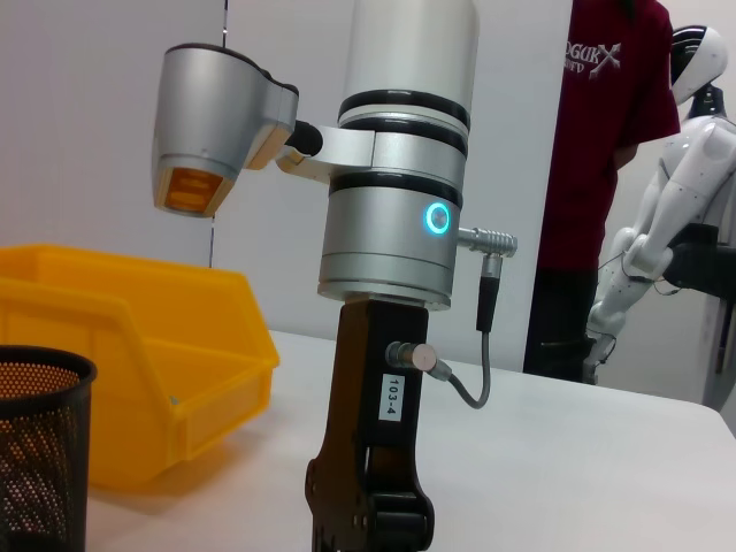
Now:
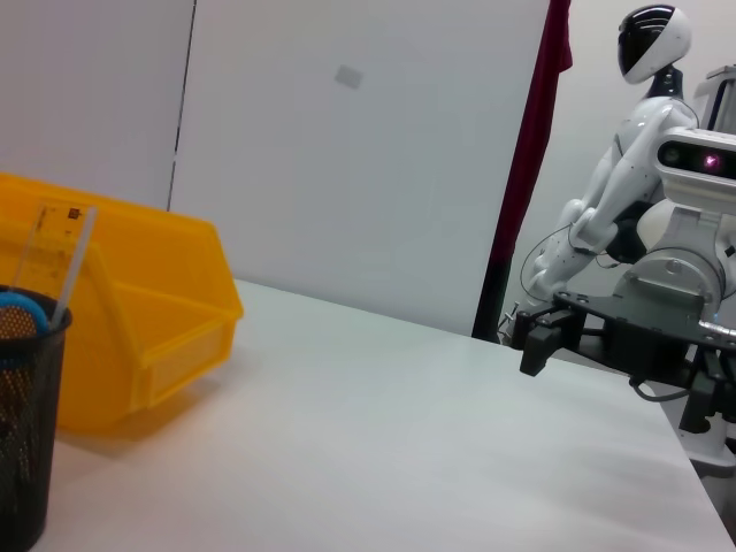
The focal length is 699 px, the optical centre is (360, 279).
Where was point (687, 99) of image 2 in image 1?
[728, 116]
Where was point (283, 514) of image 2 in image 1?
out of view
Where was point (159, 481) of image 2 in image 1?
[198, 536]
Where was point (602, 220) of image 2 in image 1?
[655, 246]
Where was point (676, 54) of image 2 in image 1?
[714, 73]
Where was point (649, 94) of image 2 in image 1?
[690, 115]
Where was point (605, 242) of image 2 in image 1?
[661, 268]
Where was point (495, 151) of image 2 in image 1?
[527, 182]
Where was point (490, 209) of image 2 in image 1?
[529, 241]
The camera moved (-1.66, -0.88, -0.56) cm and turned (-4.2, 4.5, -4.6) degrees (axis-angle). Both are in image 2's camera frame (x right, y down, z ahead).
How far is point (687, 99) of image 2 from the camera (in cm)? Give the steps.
Match in image 1: (728, 116)
Lens distortion: small
Without the rotation = (728, 116) rotated by (4.2, -4.5, 4.6) degrees = (680, 96)
Parallax in x = 680 - 687 = -7 px, too small to triangulate
Estimated depth ≈ 238.0 cm
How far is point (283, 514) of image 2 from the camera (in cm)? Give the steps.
Match in image 1: out of view, so can't triangulate
Estimated depth ≈ 38.2 cm
